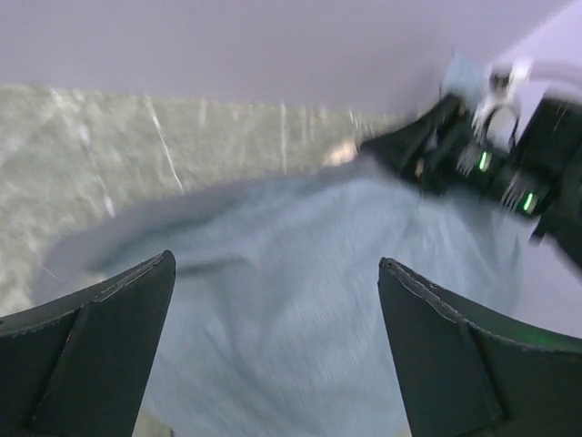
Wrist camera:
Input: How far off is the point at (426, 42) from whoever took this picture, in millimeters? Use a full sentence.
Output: The point at (426, 42) is at a depth of 598 millimeters.
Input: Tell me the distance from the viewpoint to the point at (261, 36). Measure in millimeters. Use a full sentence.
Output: From where the picture was taken, the point at (261, 36) is about 496 millimeters away.
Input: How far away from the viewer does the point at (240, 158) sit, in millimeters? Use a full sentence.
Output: Looking through the camera, the point at (240, 158) is about 579 millimeters away.
